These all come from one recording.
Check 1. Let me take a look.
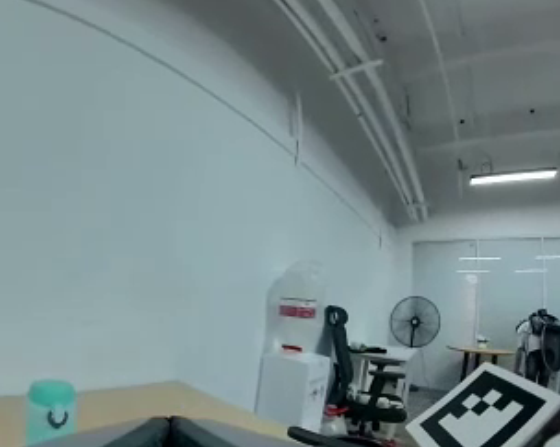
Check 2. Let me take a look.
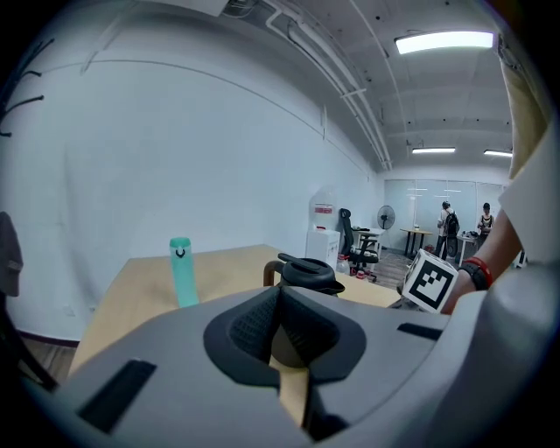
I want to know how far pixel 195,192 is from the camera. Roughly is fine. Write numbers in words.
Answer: eight hundred twelve millimetres
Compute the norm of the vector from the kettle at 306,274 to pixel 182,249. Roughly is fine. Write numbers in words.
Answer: three hundred twenty-three millimetres
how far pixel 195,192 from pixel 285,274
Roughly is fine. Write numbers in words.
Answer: eight hundred ninety-two millimetres
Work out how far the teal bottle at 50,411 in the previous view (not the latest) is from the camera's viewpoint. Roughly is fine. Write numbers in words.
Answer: one hundred ninety-one millimetres
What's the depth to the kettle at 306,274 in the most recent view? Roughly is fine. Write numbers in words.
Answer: two hundred seven millimetres
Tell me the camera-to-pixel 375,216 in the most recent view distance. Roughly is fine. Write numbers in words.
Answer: four thousand two hundred ninety-two millimetres
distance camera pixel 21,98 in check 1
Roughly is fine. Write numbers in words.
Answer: six hundred sixty-seven millimetres
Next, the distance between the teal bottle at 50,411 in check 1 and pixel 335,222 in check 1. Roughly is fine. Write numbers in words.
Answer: two thousand seven hundred fifty-six millimetres
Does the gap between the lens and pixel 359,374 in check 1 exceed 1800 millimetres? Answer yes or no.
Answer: yes
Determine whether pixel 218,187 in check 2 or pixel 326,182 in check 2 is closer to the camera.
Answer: pixel 218,187 in check 2
